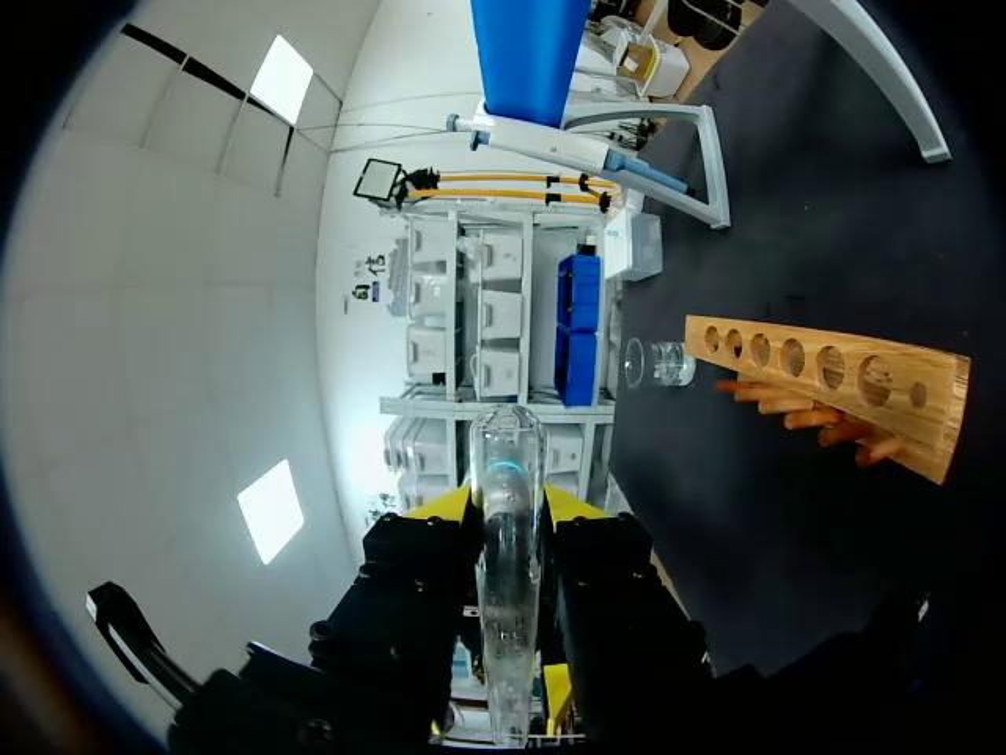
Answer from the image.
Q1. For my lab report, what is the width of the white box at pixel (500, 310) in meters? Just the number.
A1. 0.23

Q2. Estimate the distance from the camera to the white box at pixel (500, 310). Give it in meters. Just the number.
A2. 1.74

